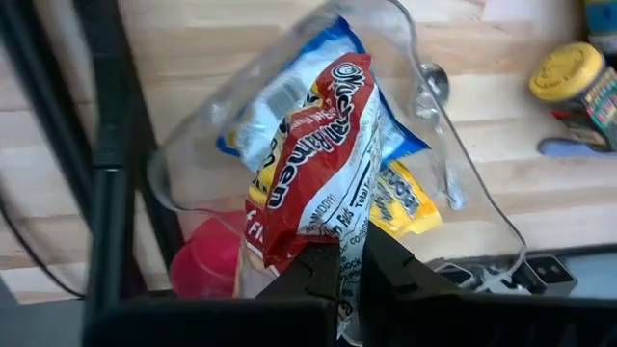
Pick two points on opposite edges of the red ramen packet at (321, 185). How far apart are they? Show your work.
True size ≈ 2.8 cm
Edges: (274, 178), (371, 194)
Size in the image = √((371 − 274)² + (194 − 178)²) = 98 px
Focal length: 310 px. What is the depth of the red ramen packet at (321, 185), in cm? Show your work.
Depth = focal length × true size ÷ size in the image = 310 × 2.8 ÷ 98 = 8.9 cm
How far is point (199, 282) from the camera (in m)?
0.317
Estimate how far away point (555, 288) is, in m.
0.371
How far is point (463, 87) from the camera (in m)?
0.284
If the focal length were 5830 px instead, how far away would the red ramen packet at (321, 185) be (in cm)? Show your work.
Depth = focal length × true size ÷ size in the image = 5830 × 2.8 ÷ 98 = 166.6 cm
